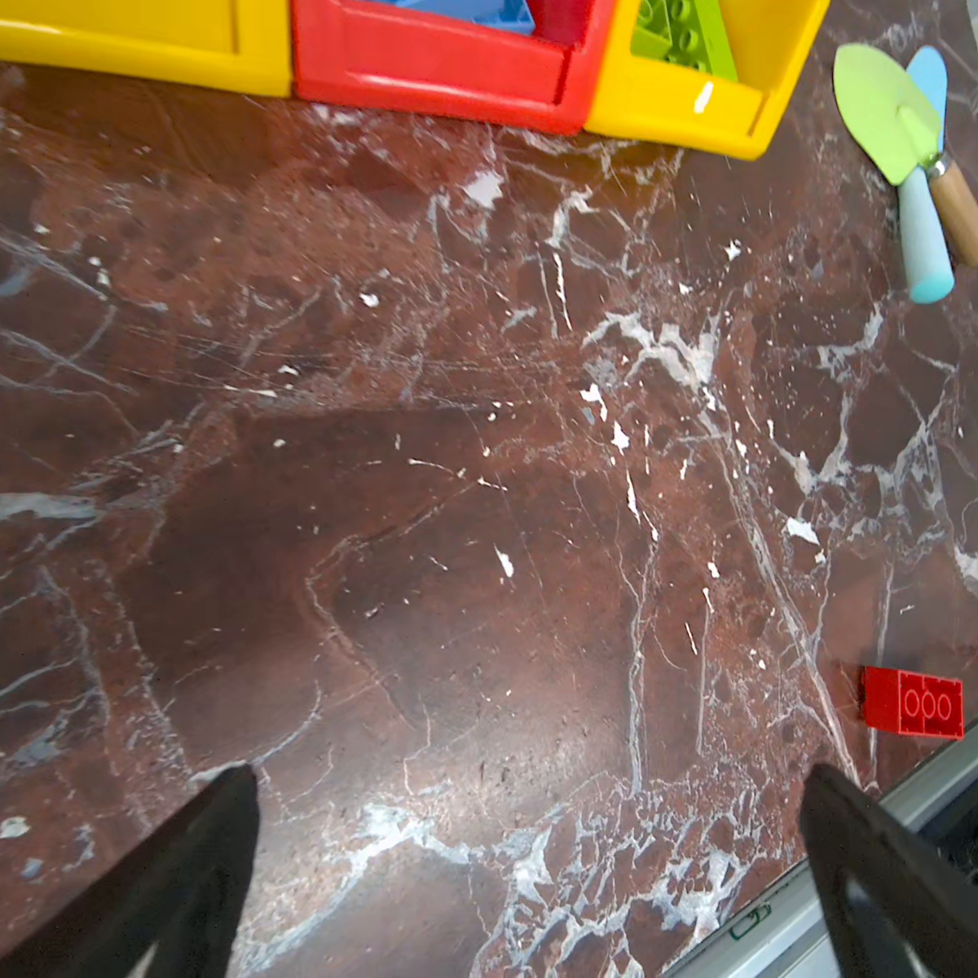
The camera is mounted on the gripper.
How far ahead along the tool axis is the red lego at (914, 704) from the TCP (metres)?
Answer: 0.163 metres along the approach axis.
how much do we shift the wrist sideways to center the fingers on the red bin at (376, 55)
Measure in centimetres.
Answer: From here, 5.0 centimetres left.
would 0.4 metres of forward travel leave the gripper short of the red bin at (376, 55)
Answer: No.
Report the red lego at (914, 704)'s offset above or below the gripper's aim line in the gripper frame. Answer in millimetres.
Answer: Go 155 millimetres down.
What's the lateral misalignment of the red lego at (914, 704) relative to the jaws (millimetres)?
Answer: It comes to 222 millimetres right.
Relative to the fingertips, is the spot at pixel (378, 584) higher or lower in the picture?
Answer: In the picture, the spot at pixel (378, 584) appears higher than the fingertips.
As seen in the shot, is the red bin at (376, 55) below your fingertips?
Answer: No.
